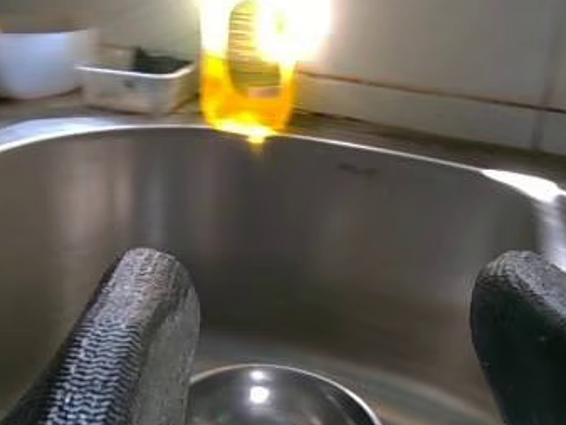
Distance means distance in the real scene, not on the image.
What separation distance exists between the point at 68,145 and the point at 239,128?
12.9cm

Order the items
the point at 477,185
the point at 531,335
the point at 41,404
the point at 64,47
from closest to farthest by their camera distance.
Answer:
the point at 41,404, the point at 531,335, the point at 477,185, the point at 64,47

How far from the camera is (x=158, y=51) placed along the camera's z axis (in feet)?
2.003

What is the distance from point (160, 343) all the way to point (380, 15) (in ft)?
1.618

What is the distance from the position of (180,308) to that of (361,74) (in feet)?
1.597

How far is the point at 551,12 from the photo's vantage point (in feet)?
1.586

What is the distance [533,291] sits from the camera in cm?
8.7

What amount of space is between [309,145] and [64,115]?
0.634ft

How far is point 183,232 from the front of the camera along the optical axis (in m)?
0.541

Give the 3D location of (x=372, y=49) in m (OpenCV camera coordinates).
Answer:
(0.071, -0.129, 0.543)

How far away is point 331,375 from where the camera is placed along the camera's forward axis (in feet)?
1.737

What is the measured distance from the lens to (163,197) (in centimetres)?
53.1

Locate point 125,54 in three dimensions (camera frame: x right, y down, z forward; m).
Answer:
(-0.140, -0.141, 0.607)

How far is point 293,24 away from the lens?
1.697 feet

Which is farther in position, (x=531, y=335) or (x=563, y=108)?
(x=563, y=108)

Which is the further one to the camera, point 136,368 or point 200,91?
point 200,91

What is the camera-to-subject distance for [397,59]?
1.764 feet

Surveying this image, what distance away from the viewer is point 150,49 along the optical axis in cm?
61.4

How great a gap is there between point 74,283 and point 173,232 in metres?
0.084

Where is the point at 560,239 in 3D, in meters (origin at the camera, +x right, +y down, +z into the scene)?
(0.178, 0.017, 0.439)

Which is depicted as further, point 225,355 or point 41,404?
point 225,355

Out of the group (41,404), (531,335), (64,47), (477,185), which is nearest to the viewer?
(41,404)

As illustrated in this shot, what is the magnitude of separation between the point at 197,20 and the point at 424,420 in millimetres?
376
